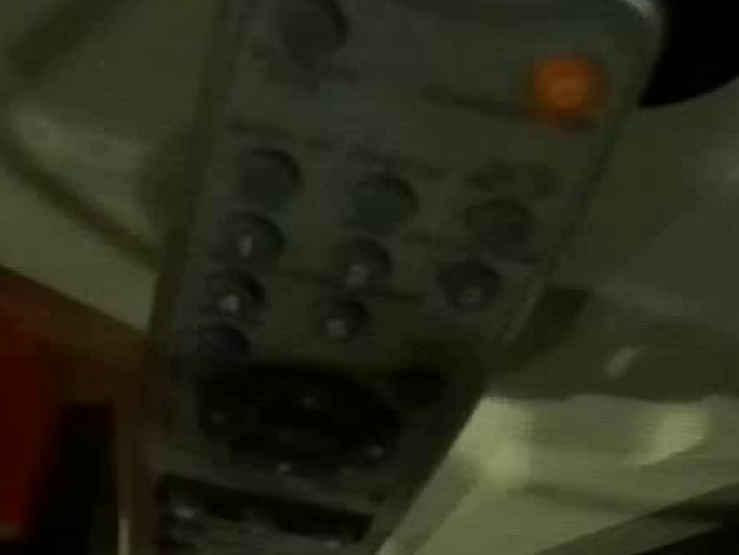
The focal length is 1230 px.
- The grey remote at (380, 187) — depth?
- Maybe 13.9 cm.
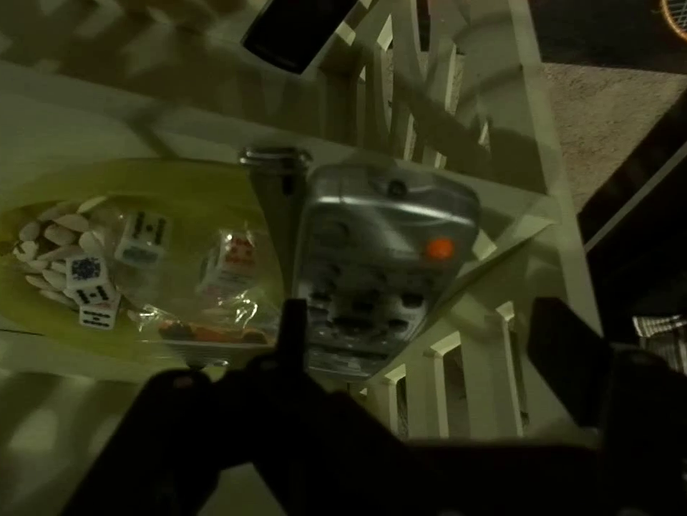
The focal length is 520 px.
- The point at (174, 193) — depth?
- Maybe 17.0 cm.
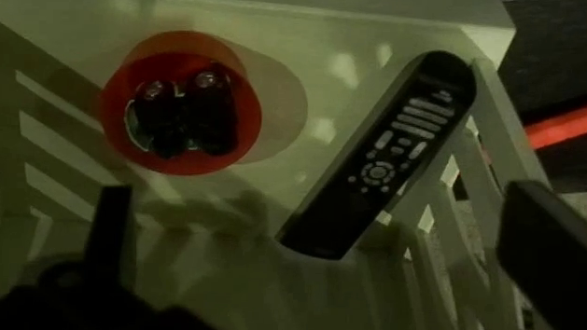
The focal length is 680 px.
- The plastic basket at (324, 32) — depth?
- Maybe 50.8 cm.
